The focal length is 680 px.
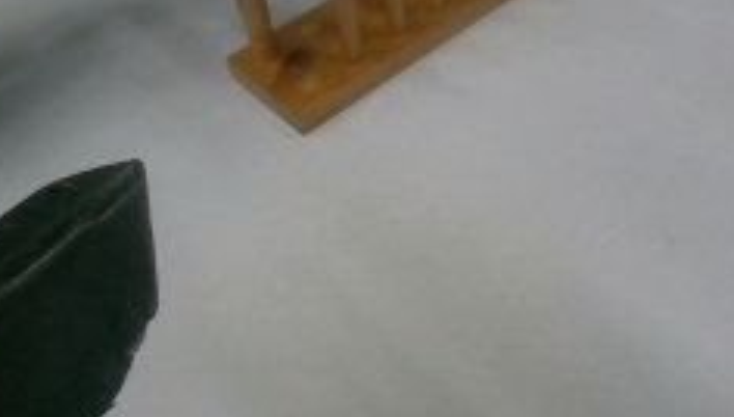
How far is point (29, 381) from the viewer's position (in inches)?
2.64

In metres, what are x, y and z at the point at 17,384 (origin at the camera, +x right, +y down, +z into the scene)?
(-0.032, 0.016, 0.065)

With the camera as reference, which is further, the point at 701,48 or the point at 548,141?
the point at 701,48

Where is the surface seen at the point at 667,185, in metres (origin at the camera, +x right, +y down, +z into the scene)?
(0.130, -0.010, 0.284)

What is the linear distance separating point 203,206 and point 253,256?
41mm

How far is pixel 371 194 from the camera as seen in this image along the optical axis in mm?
306

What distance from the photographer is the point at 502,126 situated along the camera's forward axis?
0.321 meters

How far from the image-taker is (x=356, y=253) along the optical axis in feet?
0.938

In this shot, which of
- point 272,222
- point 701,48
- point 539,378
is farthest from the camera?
point 701,48

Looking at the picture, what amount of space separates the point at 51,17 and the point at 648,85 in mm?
369

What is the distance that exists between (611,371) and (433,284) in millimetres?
73

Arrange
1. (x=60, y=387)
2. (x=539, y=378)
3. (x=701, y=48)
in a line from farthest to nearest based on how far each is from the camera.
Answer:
(x=701, y=48) > (x=539, y=378) > (x=60, y=387)

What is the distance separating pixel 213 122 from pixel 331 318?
5.40 inches

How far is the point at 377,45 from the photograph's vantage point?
0.351 m

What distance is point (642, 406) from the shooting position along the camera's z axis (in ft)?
0.746

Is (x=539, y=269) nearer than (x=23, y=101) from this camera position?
Yes

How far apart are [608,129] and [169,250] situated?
0.206m

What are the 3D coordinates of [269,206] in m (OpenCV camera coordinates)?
(-0.044, -0.001, 0.310)

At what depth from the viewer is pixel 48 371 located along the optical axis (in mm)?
70

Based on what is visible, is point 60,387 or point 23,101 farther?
point 23,101

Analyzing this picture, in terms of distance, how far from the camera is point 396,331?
0.854 feet

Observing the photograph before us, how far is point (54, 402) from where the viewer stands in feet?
0.232

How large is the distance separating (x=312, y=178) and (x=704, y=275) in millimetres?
172
